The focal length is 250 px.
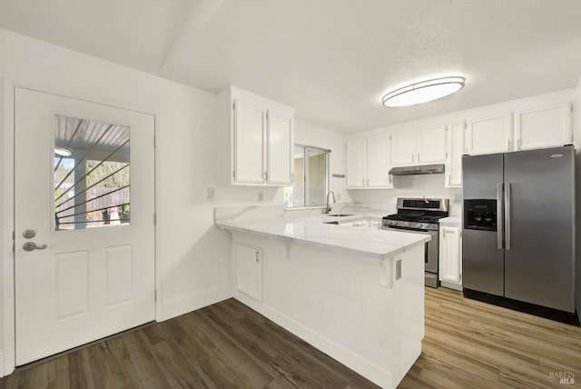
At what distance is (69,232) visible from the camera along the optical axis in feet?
6.57

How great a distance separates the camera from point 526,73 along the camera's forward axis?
233 cm

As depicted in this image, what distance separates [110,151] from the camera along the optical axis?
2189mm

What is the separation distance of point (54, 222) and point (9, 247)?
28 centimetres

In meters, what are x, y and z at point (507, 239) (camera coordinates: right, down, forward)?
(2.30, 0.48, 2.69)

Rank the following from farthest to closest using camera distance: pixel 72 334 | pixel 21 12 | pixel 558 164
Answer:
pixel 558 164, pixel 72 334, pixel 21 12

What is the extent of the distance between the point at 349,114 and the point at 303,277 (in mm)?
2441

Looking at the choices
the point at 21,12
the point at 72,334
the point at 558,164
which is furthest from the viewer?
the point at 558,164

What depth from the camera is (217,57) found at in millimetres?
2088

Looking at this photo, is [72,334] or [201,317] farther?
[201,317]

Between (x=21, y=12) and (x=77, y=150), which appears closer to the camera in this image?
(x=21, y=12)

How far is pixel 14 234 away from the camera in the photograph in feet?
5.89

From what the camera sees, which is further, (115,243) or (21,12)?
(115,243)

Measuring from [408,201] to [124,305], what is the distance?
3.96 metres

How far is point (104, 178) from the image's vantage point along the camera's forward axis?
216 cm

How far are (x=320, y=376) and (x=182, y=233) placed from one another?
1.78m

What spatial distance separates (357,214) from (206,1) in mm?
3452

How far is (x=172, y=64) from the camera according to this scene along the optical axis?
2203mm

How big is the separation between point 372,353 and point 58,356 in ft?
7.61

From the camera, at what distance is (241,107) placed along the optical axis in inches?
106

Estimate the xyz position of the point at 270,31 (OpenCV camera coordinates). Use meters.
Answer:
(-0.13, -1.12, 1.74)

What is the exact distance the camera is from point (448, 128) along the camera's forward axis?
349 cm

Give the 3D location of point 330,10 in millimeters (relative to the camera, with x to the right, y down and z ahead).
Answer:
(245, -1116, 1541)
